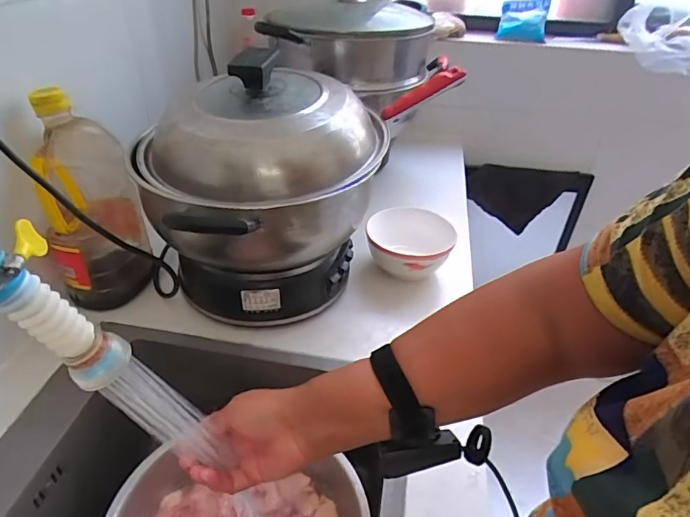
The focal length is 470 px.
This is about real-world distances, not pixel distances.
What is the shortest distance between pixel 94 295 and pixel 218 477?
1.092 feet

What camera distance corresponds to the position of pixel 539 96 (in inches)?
38.79

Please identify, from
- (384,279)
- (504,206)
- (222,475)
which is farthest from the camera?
(504,206)

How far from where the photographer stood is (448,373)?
36.4cm

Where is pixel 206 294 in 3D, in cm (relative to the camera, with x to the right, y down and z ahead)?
(-18.5, 4.8, 62.1)

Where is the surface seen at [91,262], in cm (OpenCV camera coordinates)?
(-32.0, 0.5, 58.5)

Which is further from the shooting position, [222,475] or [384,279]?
[384,279]

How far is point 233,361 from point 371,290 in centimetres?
22.9

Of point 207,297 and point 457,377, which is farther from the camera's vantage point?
point 207,297

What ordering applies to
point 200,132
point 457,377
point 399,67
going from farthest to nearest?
point 399,67 → point 200,132 → point 457,377

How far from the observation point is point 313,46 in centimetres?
69.1

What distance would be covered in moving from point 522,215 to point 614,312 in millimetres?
894

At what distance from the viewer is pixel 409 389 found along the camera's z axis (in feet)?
1.225

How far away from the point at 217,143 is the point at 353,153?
0.154 m

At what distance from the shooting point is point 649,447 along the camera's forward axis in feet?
0.761

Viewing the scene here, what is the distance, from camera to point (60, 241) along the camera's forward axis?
0.574 metres

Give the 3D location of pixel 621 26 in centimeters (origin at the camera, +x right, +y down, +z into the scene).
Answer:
(54.0, -45.2, 96.0)

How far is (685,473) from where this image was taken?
212mm

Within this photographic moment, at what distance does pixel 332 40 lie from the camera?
69.8cm

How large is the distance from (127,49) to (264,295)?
0.473 meters

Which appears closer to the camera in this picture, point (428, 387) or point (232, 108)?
point (428, 387)

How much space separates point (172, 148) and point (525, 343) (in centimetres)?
41.6

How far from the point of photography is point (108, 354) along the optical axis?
0.315 m
